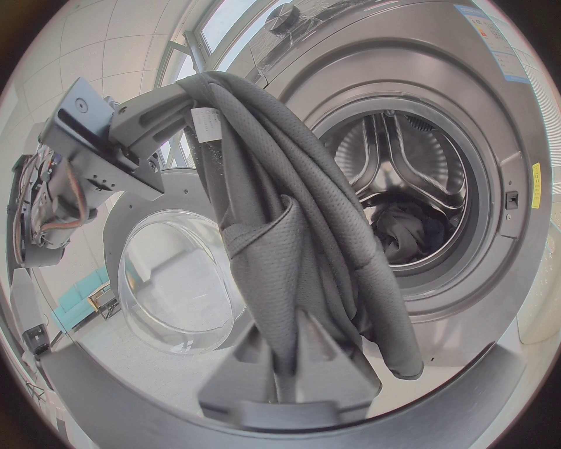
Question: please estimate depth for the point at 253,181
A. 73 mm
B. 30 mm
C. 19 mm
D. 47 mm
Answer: A

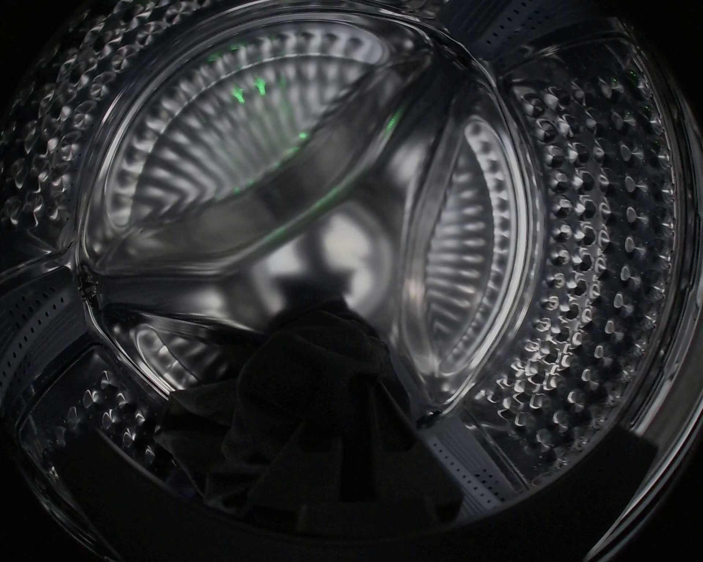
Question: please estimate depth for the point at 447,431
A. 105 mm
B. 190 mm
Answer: B

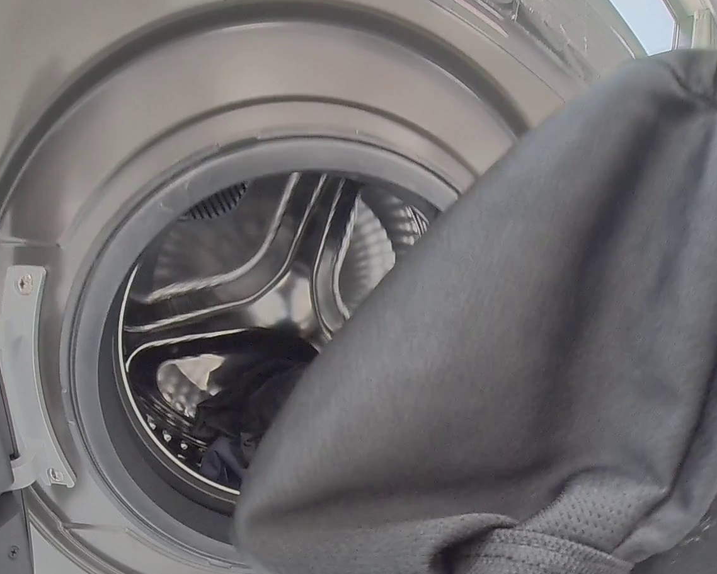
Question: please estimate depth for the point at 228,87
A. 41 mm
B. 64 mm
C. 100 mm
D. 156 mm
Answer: D

